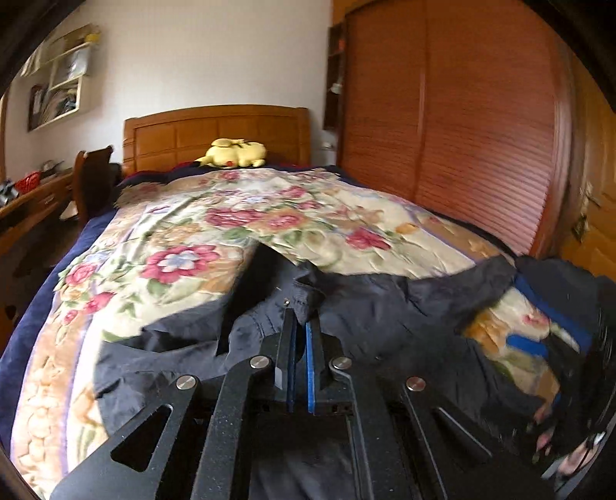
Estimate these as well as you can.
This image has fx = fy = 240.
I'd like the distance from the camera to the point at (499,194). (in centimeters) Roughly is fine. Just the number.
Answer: 66
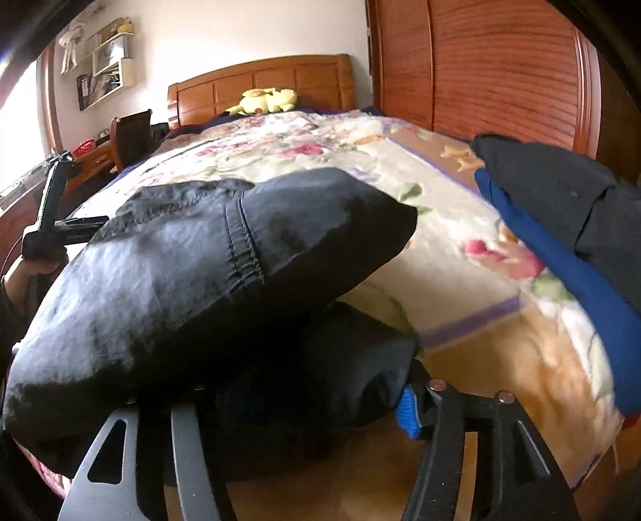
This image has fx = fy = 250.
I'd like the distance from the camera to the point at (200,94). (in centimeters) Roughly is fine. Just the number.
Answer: 136
